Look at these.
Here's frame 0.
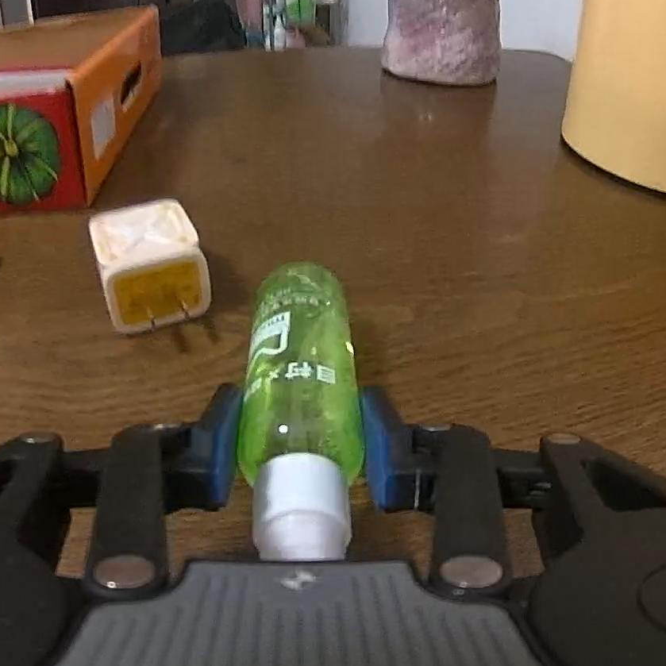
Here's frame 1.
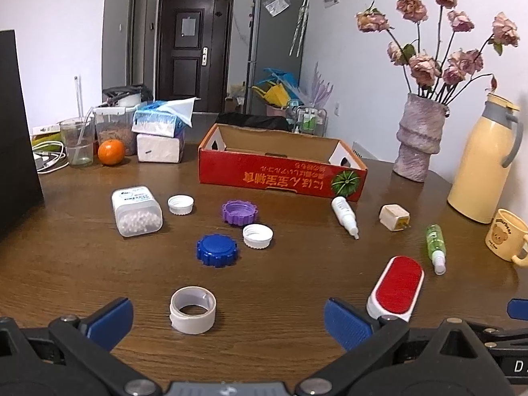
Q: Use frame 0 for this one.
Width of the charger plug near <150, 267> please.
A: Around 39mm
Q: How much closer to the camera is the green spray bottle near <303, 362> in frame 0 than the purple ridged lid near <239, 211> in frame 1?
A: 342mm
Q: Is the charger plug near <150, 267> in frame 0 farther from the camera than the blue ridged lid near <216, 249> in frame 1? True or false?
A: False
